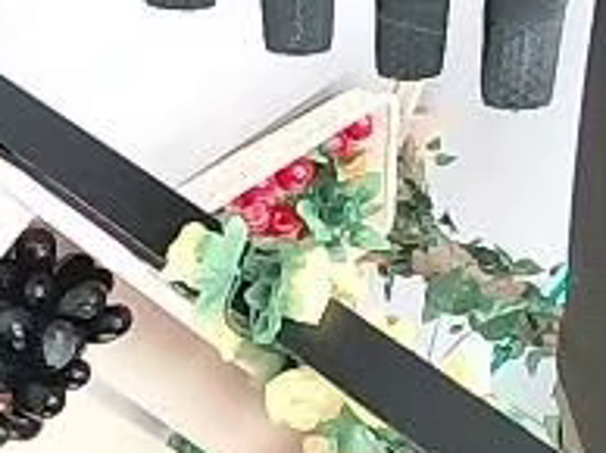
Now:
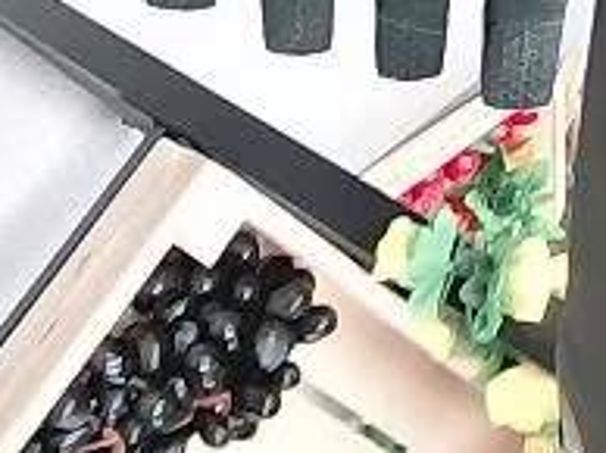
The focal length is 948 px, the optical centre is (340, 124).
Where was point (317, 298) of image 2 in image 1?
[112, 298]
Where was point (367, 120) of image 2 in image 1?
[205, 123]
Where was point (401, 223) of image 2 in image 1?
[192, 227]
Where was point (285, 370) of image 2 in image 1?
[74, 369]
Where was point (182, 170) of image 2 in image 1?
out of view
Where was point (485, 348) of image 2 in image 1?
[266, 349]
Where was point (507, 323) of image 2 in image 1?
[287, 325]
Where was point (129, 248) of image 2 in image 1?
out of view
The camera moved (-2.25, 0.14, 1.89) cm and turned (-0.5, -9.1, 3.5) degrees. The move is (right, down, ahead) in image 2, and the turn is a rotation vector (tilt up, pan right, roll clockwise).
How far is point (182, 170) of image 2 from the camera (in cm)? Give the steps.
In image 1: out of view, so can't triangulate
Depth by eye ≈ 40.3 cm
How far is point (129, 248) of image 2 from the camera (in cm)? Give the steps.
In image 1: out of view, so can't triangulate
Depth by eye ≈ 39.0 cm
